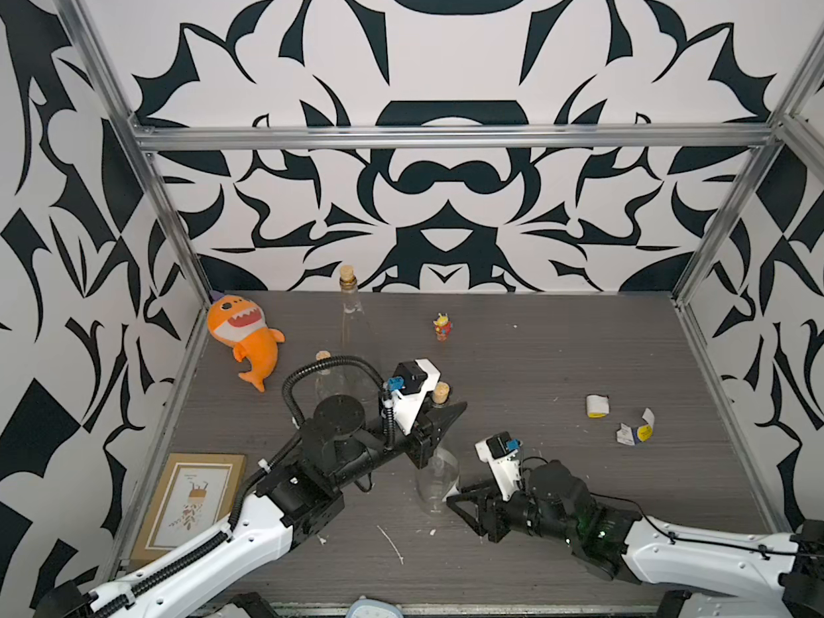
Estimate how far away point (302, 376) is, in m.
0.482
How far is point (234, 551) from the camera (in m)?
0.493
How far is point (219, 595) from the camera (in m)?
0.500
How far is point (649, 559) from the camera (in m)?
0.577
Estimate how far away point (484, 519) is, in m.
0.725
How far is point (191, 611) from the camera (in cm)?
47.8
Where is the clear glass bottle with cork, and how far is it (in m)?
(351, 341), 0.906 m
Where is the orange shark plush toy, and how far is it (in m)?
(254, 343), 1.063 m
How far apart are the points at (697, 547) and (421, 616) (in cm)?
45.5
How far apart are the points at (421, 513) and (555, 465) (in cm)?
32.3
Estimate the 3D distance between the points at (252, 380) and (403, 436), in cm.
51.7
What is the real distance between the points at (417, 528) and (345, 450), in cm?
38.7
